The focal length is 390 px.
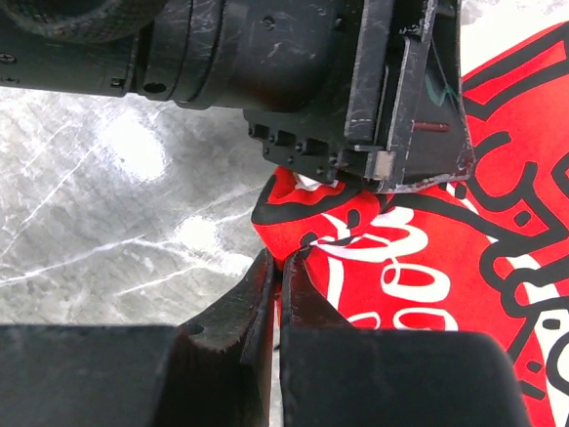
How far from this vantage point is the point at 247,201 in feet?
0.758

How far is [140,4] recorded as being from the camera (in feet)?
0.272

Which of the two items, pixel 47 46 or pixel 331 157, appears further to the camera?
pixel 331 157

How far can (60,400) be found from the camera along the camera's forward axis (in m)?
0.031

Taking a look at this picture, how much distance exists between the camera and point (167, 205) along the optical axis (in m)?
0.235

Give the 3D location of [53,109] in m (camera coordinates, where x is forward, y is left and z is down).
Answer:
(0.236, 0.141, -0.063)

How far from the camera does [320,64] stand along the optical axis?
0.377 feet

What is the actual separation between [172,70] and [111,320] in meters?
0.195

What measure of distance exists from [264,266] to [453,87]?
104 millimetres

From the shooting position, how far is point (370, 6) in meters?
0.102

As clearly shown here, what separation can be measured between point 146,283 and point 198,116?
107mm

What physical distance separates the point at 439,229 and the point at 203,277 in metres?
0.139

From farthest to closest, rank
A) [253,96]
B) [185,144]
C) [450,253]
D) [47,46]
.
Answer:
[185,144], [450,253], [253,96], [47,46]

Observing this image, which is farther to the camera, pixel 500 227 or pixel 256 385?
pixel 500 227

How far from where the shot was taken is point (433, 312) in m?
0.196

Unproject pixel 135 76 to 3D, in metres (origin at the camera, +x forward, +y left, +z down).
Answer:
(0.099, 0.039, -0.035)

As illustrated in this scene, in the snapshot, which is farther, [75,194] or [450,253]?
[75,194]

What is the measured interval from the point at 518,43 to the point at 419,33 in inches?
5.56

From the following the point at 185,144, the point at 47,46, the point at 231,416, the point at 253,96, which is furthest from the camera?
the point at 185,144

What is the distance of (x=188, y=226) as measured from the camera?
0.771ft

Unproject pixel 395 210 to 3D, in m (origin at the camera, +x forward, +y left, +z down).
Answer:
(0.188, -0.055, -0.001)

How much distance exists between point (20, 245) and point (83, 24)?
21.4cm

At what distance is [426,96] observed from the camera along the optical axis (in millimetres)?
144
